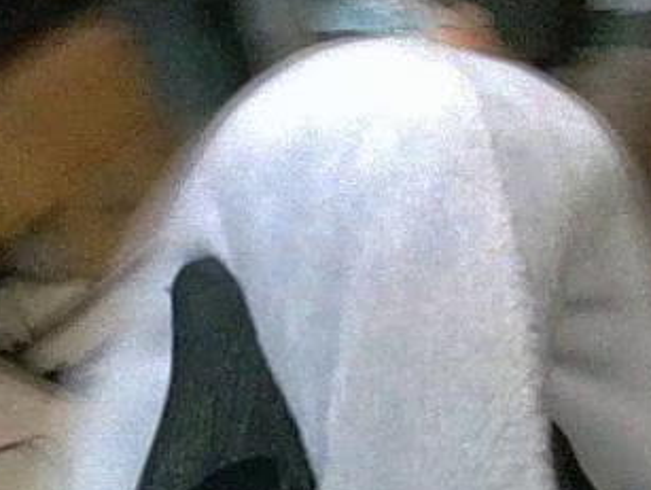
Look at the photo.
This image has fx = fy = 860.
In this image, the depth of the fleecy pillow seen at [420, 338] is roughly 5.8 centimetres.
By my estimate, the spot at pixel [431, 115] is 6.7 centimetres from the camera.
The range from the camera to the spot at pixel [486, 389] is 5.7 centimetres.
A string stretched from the spot at pixel [431, 115] to the spot at pixel [486, 389] would measure 2.2 centimetres.
From the fleecy pillow seen at [420, 338] to the spot at pixel [310, 365] it is 1.0 centimetres.
A string stretched from the spot at pixel [200, 452] to the spot at pixel [463, 211] would measure 2.7 centimetres.
The spot at pixel [291, 200] and the spot at pixel [312, 283] sit about 0.9 centimetres from each other.
